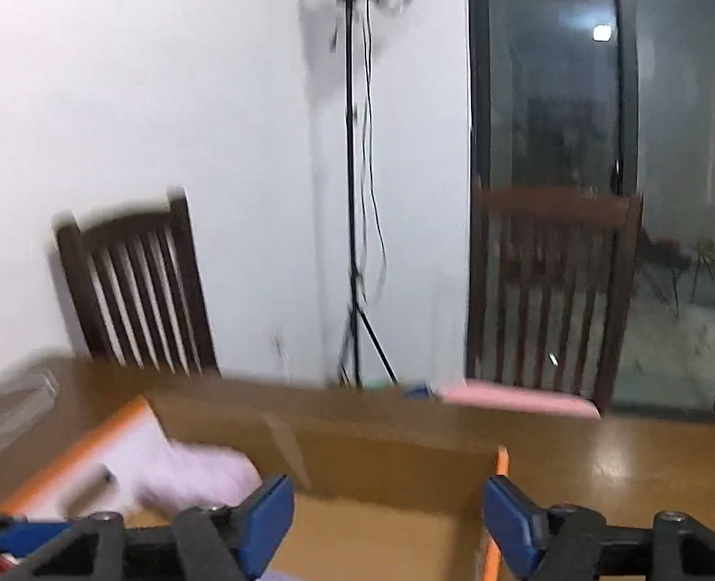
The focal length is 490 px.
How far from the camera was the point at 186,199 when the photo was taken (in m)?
1.207

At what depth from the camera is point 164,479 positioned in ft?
1.209

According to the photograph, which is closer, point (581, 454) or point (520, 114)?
point (581, 454)

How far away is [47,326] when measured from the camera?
807 millimetres

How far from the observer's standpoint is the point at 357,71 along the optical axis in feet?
5.551

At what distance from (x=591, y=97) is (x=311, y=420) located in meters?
1.703

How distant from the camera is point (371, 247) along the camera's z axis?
189.4 centimetres

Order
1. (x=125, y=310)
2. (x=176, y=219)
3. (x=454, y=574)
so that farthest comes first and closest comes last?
(x=176, y=219) → (x=125, y=310) → (x=454, y=574)

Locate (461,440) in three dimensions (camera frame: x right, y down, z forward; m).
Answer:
(0.104, 0.148, 0.469)

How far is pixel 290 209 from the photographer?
177.1cm

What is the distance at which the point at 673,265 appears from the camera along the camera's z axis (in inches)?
66.29

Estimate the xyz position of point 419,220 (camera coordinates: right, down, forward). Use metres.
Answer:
(0.229, -0.266, 1.838)

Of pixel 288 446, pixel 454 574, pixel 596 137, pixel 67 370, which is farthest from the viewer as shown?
pixel 596 137

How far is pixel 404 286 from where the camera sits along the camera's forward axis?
6.298 ft

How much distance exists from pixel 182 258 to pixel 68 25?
620 mm

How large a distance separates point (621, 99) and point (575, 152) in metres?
0.290

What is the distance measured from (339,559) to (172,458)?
0.563 feet

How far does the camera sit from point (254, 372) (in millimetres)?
1589

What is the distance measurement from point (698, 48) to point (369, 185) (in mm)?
1435

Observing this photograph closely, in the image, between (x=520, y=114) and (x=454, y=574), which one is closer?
(x=454, y=574)

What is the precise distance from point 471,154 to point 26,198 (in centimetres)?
146.9

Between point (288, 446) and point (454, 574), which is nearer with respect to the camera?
point (454, 574)

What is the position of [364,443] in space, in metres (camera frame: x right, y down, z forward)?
(0.005, 0.117, 0.368)
